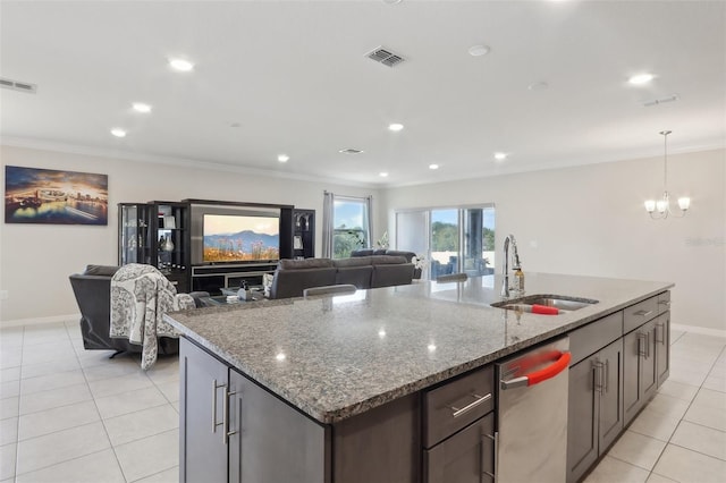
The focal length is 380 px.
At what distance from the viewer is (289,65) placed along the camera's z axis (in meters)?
2.86

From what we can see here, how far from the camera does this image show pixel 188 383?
1553 millimetres

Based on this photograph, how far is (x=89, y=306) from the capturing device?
3693 millimetres

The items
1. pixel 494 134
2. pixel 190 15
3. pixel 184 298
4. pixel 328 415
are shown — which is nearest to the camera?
pixel 328 415

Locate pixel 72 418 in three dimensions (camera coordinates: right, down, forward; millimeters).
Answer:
(-2016, 1230, 2633)

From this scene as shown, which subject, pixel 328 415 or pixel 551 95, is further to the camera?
pixel 551 95

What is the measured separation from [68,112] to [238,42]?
273 cm

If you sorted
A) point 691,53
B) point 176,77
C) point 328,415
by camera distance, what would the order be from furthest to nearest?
point 176,77, point 691,53, point 328,415

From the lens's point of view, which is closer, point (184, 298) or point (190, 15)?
point (190, 15)

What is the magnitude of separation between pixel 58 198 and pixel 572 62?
6.47m

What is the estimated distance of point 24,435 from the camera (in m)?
2.40

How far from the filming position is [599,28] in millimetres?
2336

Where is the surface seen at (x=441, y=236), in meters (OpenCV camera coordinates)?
(1.75, -0.11, 8.45)

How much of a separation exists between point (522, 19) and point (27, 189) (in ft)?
20.6

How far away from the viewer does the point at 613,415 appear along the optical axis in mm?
2152

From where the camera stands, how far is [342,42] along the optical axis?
2518 mm

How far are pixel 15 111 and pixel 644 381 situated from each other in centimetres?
622

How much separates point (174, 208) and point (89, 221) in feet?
3.82

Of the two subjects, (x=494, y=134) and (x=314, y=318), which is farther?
(x=494, y=134)

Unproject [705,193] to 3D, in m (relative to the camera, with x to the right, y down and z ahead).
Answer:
(4.59, -0.65, 5.10)

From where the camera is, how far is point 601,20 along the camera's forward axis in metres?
2.25

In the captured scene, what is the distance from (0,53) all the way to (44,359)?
2814mm

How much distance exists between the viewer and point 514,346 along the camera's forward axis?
51.9 inches
